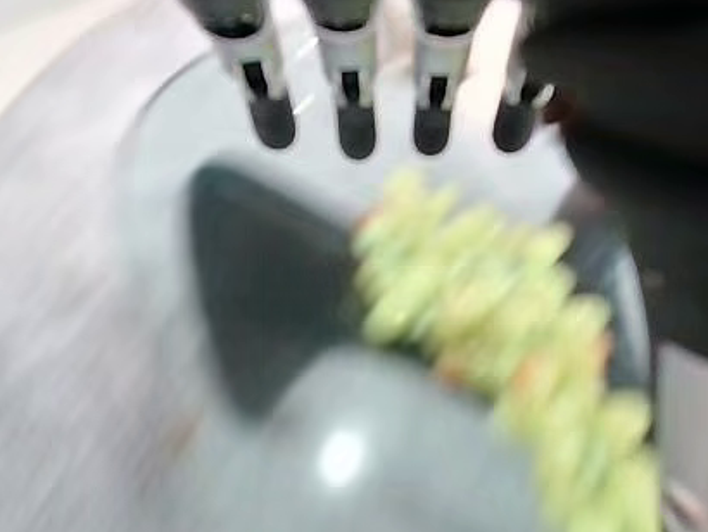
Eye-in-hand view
Along the viewing direction, how far away is the spot at (636, 254) in cm? Roughly is fine.
=> I'd say 6 cm.
the depth at the spot at (422, 268) in cm? Roughly is fine.
=> 29 cm, roughly.
What depth would a depth sensor at the camera report for the spot at (206, 78) in cm? Roughly is fine.
=> Its depth is about 46 cm.
How far is it from the spot at (206, 78) over to the spot at (636, 254) in cm? Roughly is fine.
=> Around 46 cm, point to point.
I'd like the distance from the camera to the spot at (384, 266). (in cm) Roughly is fine.
=> Depth: 29 cm.
what's the real distance the spot at (603, 458) to the spot at (384, 266)
(in cm) Roughly is fine.
=> Close to 14 cm.
Would the spot at (365, 54) be farther from the viewpoint than the spot at (674, 513)?
=> yes
